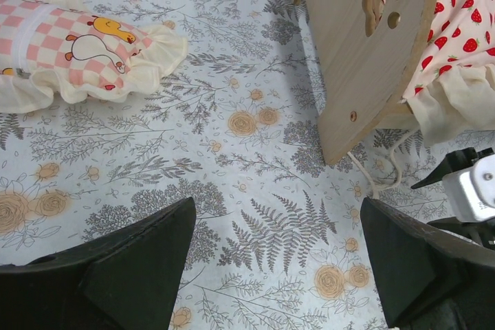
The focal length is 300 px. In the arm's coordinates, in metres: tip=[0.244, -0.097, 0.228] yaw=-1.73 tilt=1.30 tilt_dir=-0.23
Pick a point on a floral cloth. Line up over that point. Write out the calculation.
Floral cloth: at (95, 161)
Where the gripper would land: (232, 258)
Offset right in the image ≈ -0.169 m
Offset up in the image ≈ 0.105 m
Image right, in the arm's axes = (cos(yaw), sin(yaw)) = (cos(-1.73), sin(-1.73)) = (-0.159, -0.987)
Image up, in the arm's axes = (-sin(yaw), cos(yaw)) = (0.987, -0.159)
Move = offset right * image right + offset up * image up = -0.169 * (-0.159, -0.987) + 0.105 * (0.987, -0.159) = (0.131, 0.150) m
Target = tip + move = (0.244, -0.097) + (0.131, 0.150) = (0.375, 0.053) m
Distance to move = sqrt(0.131^2 + 0.150^2) = 0.199 m
Lined up already (within 0.02 m)? 0.199 >= 0.02, so no
